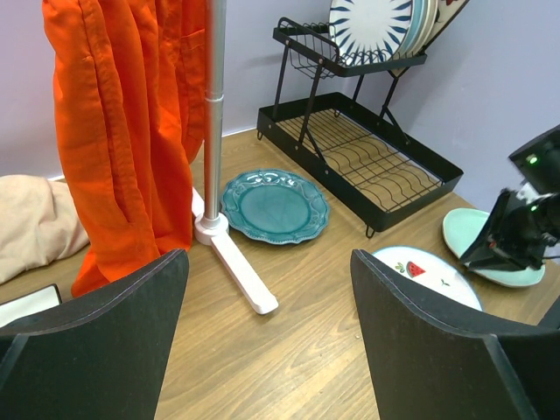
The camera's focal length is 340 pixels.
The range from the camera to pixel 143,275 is 0.109 m.
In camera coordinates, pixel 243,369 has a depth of 0.443 m.
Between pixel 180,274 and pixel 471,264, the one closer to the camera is pixel 180,274.
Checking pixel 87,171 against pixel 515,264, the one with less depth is pixel 87,171.
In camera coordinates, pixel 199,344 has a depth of 0.457 m.
